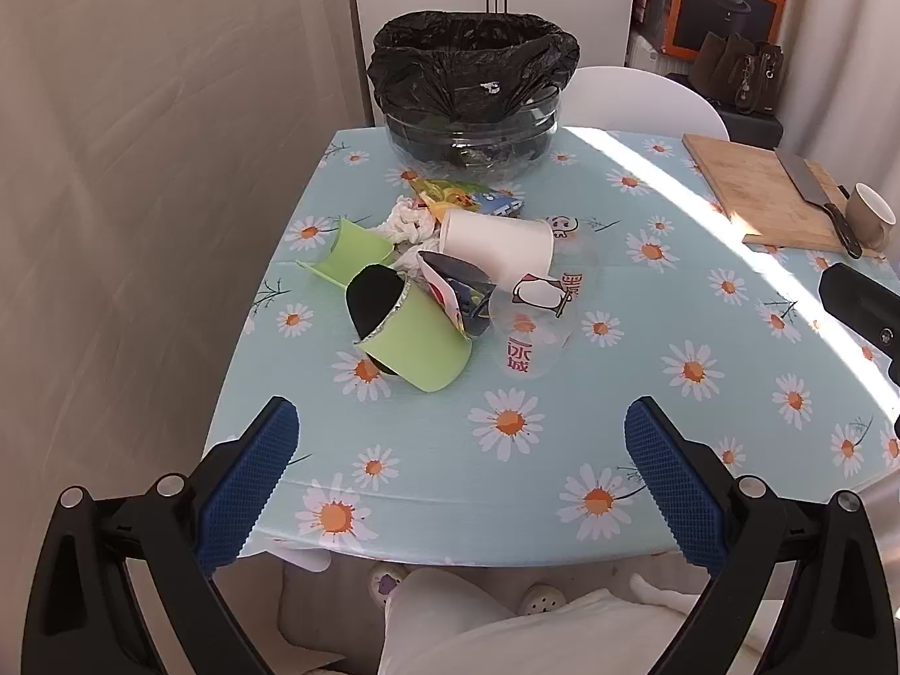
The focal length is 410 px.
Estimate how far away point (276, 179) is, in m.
0.823
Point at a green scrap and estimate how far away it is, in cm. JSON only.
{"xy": [348, 257], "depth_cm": 42.9}
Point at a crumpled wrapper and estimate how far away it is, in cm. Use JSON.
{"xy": [457, 296], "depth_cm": 30.6}
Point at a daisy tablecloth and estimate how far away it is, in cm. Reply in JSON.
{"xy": [658, 319], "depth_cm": 37.7}
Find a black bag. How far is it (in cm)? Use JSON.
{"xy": [474, 75], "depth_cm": 37.7}
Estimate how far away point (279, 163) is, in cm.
83.5
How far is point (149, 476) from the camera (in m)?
0.405
